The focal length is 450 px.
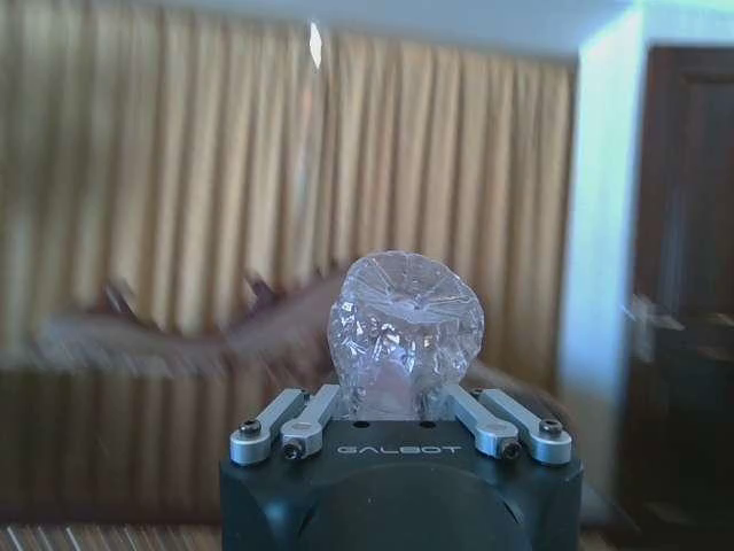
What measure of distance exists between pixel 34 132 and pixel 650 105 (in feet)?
7.658

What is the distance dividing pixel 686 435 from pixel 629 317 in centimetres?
44.7

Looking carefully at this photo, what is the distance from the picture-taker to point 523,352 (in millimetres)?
1992

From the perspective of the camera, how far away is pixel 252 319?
1587 mm

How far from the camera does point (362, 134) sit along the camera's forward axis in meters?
1.923

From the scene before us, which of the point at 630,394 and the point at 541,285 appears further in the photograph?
the point at 541,285

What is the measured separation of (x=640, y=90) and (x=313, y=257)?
1402 millimetres

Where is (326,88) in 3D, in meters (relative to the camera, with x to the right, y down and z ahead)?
(-0.151, -0.806, 1.904)

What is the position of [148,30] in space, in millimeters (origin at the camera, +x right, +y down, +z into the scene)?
(-874, -1017, 1821)

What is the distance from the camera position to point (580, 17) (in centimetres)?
180.9

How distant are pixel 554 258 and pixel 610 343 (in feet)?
1.478

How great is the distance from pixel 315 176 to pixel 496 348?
3.572ft

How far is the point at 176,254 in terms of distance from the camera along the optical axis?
6.083 ft

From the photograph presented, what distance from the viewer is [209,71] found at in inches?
73.35

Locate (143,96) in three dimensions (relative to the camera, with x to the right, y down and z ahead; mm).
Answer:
(-894, -745, 1827)

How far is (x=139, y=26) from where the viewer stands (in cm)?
181.7

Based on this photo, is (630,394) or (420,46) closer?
(630,394)

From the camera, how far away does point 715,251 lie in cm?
159.2

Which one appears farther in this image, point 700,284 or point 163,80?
point 163,80

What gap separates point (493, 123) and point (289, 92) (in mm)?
911

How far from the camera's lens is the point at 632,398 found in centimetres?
161.2
